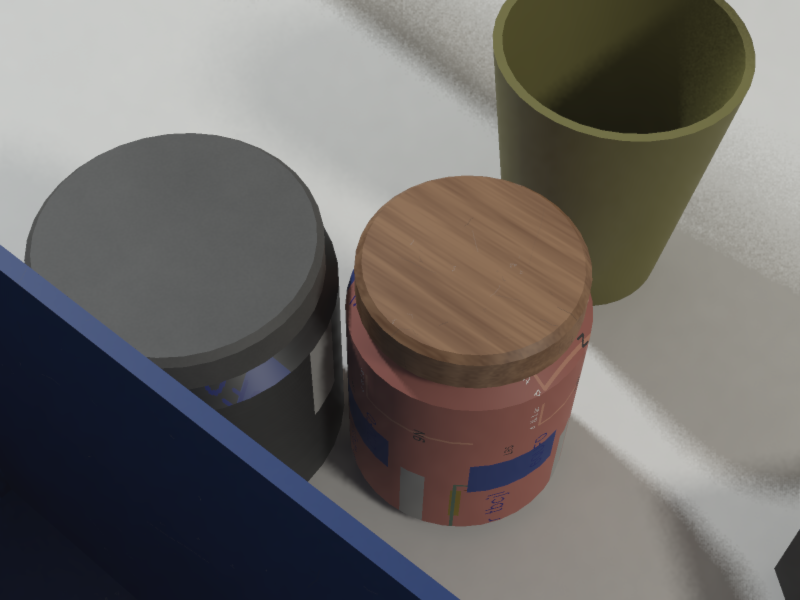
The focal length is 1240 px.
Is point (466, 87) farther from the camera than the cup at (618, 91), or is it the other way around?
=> Point (466, 87)
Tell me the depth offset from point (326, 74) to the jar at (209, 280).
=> About -17.9 centimeters
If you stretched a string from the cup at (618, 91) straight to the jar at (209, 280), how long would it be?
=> About 18.0 centimeters
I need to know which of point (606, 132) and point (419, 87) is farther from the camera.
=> Point (419, 87)
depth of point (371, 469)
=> About 38.6 centimeters
